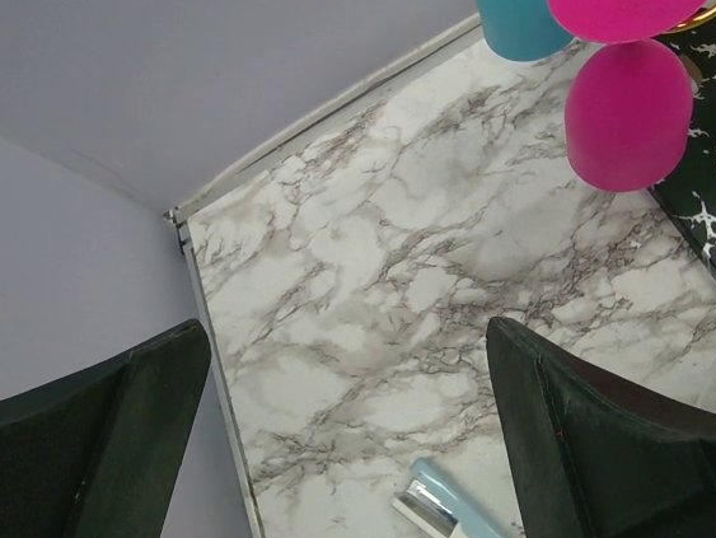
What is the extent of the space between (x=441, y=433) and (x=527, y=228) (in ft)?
0.725

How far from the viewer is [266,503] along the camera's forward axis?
53.0 centimetres

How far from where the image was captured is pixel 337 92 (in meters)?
0.649

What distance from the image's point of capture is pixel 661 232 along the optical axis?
1.482ft

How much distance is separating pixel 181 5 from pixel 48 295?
311 mm

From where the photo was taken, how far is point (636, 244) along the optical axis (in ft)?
1.503

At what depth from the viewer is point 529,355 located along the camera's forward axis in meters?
0.111

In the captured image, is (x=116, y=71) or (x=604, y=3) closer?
(x=604, y=3)

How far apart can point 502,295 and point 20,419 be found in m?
0.462

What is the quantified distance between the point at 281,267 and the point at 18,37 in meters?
0.338

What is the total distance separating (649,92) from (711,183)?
0.204 m

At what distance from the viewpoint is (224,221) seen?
2.183ft

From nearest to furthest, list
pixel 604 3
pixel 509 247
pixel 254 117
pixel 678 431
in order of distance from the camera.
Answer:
1. pixel 678 431
2. pixel 604 3
3. pixel 509 247
4. pixel 254 117

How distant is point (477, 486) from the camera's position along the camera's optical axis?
0.454 m

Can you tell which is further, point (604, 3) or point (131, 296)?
point (131, 296)

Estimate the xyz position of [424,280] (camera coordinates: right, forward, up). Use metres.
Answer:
(0.071, 0.531, -0.012)

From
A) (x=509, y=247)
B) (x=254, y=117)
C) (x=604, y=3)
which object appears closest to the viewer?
(x=604, y=3)

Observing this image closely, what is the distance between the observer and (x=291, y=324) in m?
0.580

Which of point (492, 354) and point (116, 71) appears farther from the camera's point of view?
point (116, 71)

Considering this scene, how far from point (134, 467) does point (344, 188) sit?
52.2 cm

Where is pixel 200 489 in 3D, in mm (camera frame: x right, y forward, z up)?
(-166, 527, -232)

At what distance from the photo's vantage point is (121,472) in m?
0.098

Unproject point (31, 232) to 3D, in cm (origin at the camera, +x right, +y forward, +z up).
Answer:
(-32.9, 50.5, 3.7)
